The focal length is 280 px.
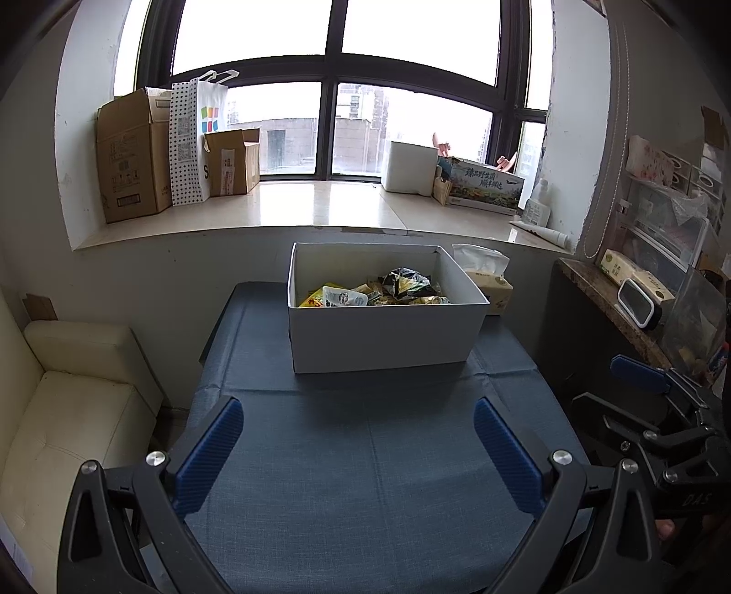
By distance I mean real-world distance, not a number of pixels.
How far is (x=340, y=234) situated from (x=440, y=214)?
322 millimetres

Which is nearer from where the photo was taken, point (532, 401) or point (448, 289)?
point (532, 401)

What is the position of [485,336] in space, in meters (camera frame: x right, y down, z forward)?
(0.247, 0.038, 0.517)

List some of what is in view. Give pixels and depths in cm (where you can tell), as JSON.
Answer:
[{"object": "window sill", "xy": [320, 201]}, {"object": "dotted paper bag", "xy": [196, 142], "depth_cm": 58.4}, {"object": "yellow tissue pack", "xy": [491, 283], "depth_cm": 53.0}, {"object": "stone-topped counter", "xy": [607, 297]}, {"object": "blue cloth", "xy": [365, 457], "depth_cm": 31.0}, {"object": "white cardboard box", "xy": [384, 338], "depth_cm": 38.8}]

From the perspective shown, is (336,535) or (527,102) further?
(527,102)

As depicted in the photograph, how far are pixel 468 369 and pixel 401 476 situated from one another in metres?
0.22

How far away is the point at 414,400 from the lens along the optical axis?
1.271 feet

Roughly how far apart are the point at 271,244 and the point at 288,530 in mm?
515

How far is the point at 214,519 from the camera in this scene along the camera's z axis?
21.6cm

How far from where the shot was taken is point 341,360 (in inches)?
15.82

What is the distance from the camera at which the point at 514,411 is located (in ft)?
1.23

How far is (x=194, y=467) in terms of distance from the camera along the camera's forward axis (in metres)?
0.07

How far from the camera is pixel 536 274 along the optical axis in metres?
0.69

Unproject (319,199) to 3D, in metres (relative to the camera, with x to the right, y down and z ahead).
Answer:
(-0.117, -0.329, 0.734)

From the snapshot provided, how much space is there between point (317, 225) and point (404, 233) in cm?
18.5

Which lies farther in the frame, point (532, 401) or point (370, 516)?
point (532, 401)

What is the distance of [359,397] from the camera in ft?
1.26

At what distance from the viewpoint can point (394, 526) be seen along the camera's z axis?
241mm
